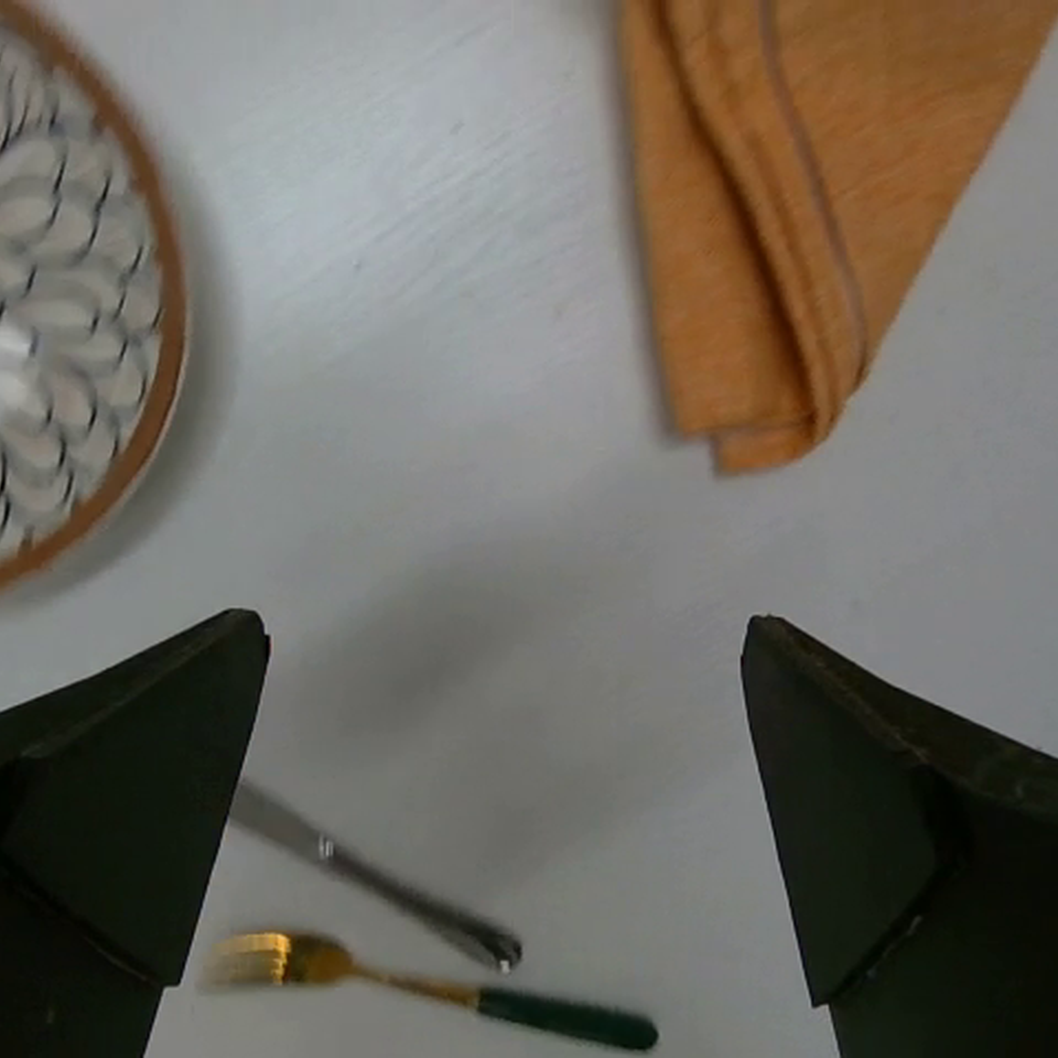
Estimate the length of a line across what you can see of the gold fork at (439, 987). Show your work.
Physical size ≈ 18.4 cm
Edges: (215, 951), (650, 1021)
Size in the image = √((650 - 215)² + (1021 - 951)²) = 441 px
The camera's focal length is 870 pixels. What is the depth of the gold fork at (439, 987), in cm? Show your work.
Distance from the camera = focal length · physical size / size in the image = 870 · 18.4 / 441 = 36.3 cm
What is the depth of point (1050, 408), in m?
0.344
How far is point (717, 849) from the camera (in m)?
0.363
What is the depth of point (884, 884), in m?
0.090
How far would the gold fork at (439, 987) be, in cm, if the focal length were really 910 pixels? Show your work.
Distance from the camera = focal length · physical size / size in the image = 910 · 18.4 / 441 = 38.0 cm
